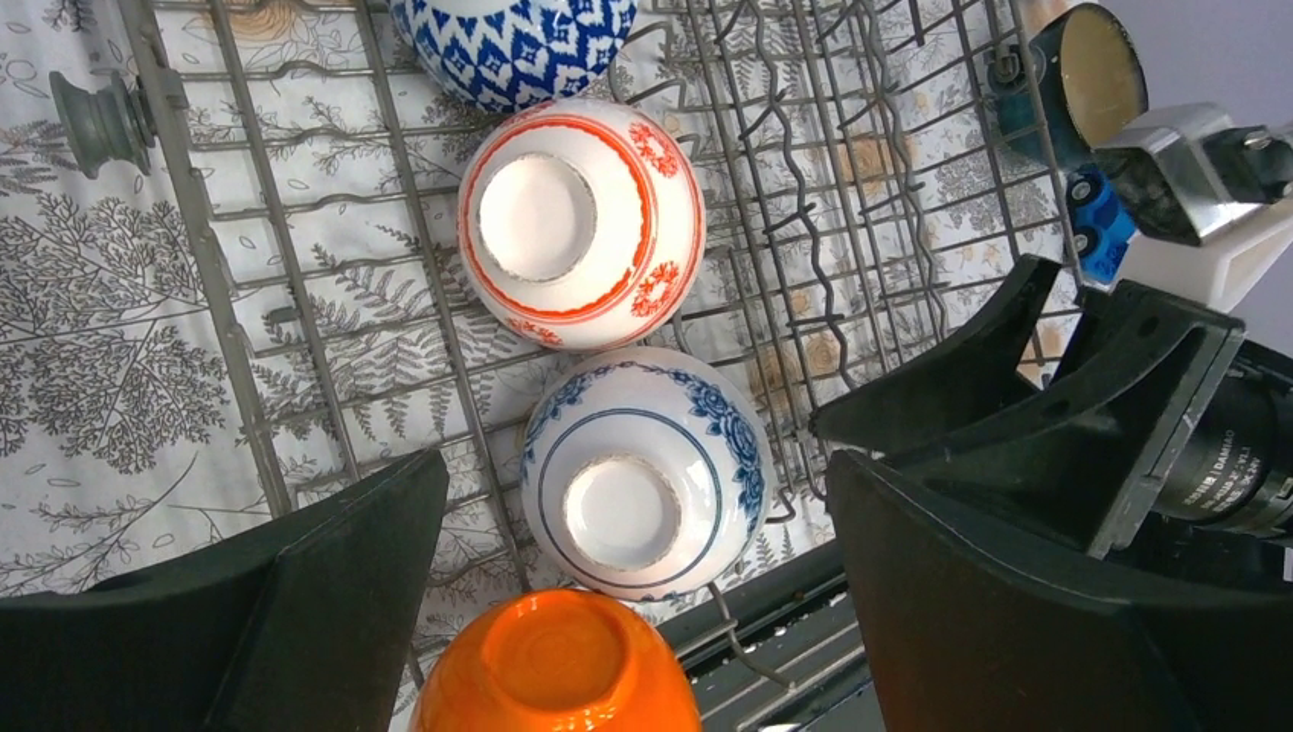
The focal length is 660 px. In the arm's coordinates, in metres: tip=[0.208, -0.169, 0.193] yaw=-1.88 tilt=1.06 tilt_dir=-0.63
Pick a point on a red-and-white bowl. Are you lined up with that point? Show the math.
Red-and-white bowl: pixel (581, 205)
Where the gripper would land if it went straight down: (454, 447)
Offset right in the image ~ 0.022 m
Offset up in the image ~ 0.091 m
Image right, in the arm's axes = (cos(yaw), sin(yaw)) = (cos(-1.88), sin(-1.88)) = (-0.304, -0.953)
Image up, in the arm's axes = (-sin(yaw), cos(yaw)) = (0.953, -0.304)
Move = offset right * image right + offset up * image up = 0.022 * (-0.304, -0.953) + 0.091 * (0.953, -0.304) = (0.080, -0.049) m
Goal = tip + move = (0.208, -0.169) + (0.080, -0.049) = (0.288, -0.218) m
Distance to move = sqrt(0.080**2 + (-0.049)**2) = 0.094 m
Lined up (within 0.02 m)? 0.094 >= 0.02, so no
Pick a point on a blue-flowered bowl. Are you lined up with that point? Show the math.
Blue-flowered bowl: pixel (648, 471)
Where the gripper would land if it went straight down: (454, 447)
Offset right in the image ~ 0.053 m
Offset up in the image ~ -0.008 m
Image right, in the arm's axes = (cos(yaw), sin(yaw)) = (cos(-1.88), sin(-1.88)) = (-0.304, -0.953)
Image up, in the arm's axes = (-sin(yaw), cos(yaw)) = (0.953, -0.304)
Move = offset right * image right + offset up * image up = 0.053 * (-0.304, -0.953) + (-0.008) * (0.953, -0.304) = (-0.024, -0.048) m
Goal = tip + move = (0.208, -0.169) + (-0.024, -0.048) = (0.184, -0.217) m
Distance to move = sqrt((-0.024)**2 + (-0.048)**2) = 0.054 m
Lined up (within 0.02 m)? 0.054 >= 0.02, so no
